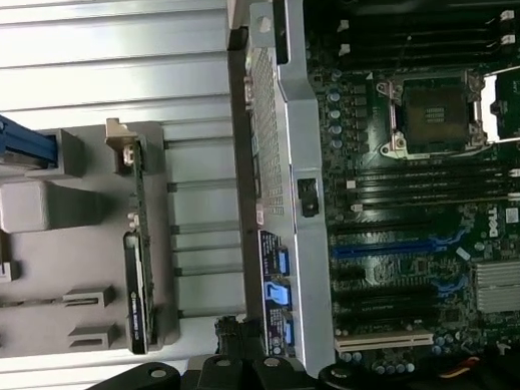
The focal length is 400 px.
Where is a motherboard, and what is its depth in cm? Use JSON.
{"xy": [429, 97], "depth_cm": 35.0}
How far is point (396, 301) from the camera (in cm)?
35.7
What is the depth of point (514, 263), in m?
0.350
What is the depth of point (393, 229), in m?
0.351
